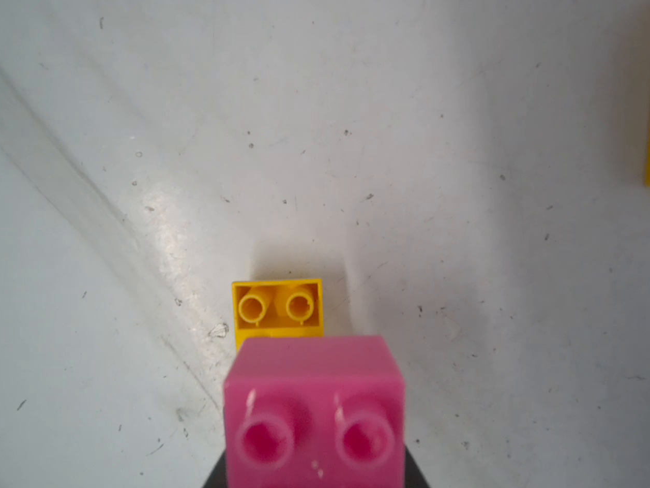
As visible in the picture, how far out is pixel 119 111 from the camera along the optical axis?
0.130m

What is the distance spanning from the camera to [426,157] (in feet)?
0.433

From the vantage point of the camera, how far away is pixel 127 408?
0.142 m

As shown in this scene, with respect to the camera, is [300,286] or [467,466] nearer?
[300,286]

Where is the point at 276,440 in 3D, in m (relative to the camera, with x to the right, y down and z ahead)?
(-0.009, 0.034, 0.063)

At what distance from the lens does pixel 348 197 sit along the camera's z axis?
0.438ft

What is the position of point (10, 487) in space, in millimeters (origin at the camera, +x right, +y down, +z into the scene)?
(-140, 101, 146)

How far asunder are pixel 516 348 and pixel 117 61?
0.184 meters

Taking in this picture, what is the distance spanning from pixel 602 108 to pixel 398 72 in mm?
74

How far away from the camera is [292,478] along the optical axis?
2.46 inches

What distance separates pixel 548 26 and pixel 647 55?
0.036 meters

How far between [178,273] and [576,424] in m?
0.171

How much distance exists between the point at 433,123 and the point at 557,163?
48mm

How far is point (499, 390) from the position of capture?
0.141 m

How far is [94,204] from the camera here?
13.4cm

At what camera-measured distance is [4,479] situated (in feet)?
0.479

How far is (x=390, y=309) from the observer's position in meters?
0.138

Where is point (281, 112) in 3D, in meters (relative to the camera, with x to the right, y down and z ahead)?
(-0.017, -0.045, 0.130)

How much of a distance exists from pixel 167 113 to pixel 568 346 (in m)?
0.177
